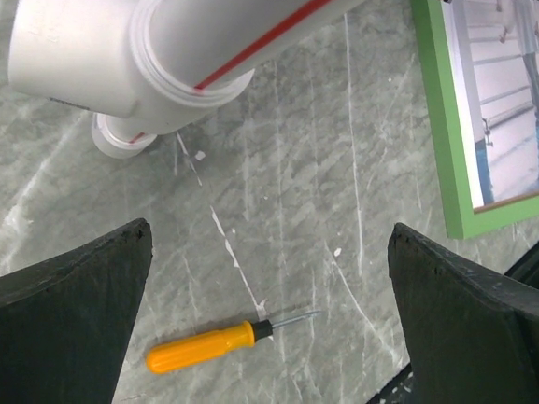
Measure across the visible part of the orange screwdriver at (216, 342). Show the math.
Physical size ~ 14.2 cm
Endpoints: (146, 364), (322, 311)
Size in pixels = sqrt((322 - 146)**2 + (364 - 311)**2) = 184 px
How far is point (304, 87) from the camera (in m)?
0.339
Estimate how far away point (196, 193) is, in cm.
29.0
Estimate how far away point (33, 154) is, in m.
0.243
